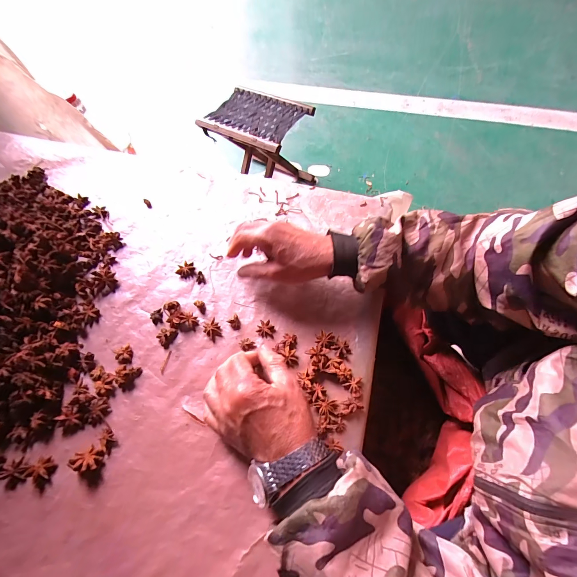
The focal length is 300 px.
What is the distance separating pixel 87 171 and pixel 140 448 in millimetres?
523

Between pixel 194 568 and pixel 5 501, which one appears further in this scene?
pixel 5 501

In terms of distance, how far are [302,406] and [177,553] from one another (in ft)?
0.619

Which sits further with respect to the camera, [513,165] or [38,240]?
[513,165]

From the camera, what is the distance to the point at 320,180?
1.327 meters

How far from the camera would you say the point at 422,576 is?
25.2cm

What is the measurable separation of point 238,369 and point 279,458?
0.299ft

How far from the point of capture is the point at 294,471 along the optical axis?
274 mm

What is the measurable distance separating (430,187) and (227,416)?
1.307 meters

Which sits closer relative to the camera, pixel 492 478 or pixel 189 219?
pixel 492 478

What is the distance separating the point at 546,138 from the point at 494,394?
154.0 cm

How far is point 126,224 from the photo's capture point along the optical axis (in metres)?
0.520

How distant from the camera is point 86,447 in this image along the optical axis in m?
0.351

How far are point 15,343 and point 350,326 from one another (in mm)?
424

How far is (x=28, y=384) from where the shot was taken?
0.358 metres

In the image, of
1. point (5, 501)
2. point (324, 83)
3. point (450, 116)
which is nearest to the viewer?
point (5, 501)

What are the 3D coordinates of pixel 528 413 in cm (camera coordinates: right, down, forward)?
(23.6, 12.2, 29.5)

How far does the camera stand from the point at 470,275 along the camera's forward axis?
35.5 centimetres

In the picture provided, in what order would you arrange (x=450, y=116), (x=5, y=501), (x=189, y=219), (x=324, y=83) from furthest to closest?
1. (x=324, y=83)
2. (x=450, y=116)
3. (x=189, y=219)
4. (x=5, y=501)

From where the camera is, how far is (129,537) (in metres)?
0.314

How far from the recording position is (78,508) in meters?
0.327

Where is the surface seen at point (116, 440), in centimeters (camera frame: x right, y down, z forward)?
(-19.7, 17.4, 35.6)

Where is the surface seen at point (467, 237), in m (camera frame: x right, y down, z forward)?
(0.217, -0.063, 0.362)
